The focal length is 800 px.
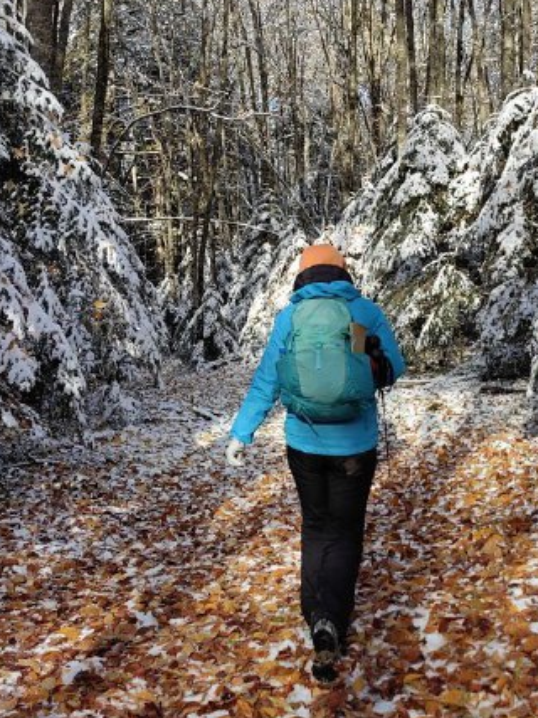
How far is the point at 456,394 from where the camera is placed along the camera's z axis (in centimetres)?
1027

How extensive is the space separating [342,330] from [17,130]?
18.7 feet

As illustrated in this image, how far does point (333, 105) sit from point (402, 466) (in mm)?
20332

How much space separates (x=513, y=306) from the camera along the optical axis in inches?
354

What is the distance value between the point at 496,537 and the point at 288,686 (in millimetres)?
1974

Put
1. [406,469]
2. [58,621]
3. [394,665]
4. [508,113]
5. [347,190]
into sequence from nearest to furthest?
[394,665] → [58,621] → [406,469] → [508,113] → [347,190]

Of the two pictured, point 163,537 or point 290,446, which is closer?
point 290,446

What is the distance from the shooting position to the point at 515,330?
9192 millimetres

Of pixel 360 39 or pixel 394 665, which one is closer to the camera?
pixel 394 665

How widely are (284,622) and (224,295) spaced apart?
719 inches

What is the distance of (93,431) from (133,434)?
48 centimetres

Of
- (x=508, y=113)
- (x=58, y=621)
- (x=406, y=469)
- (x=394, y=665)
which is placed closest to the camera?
(x=394, y=665)

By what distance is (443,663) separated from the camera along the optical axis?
413 centimetres

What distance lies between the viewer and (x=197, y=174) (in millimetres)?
20136

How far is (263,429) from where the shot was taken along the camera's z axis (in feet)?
33.9

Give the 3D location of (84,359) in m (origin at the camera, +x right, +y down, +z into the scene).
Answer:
(-2.06, -0.03, 9.31)

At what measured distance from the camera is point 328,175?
31.7m

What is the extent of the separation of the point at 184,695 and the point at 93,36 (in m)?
22.4

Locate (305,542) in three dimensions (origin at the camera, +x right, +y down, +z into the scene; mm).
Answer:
(204, 972, 4428)

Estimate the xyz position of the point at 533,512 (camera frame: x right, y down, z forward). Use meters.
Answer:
(1.92, 1.10, 5.79)

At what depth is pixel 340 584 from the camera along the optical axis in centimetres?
430

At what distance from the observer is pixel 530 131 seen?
8848 millimetres

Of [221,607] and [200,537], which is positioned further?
[200,537]
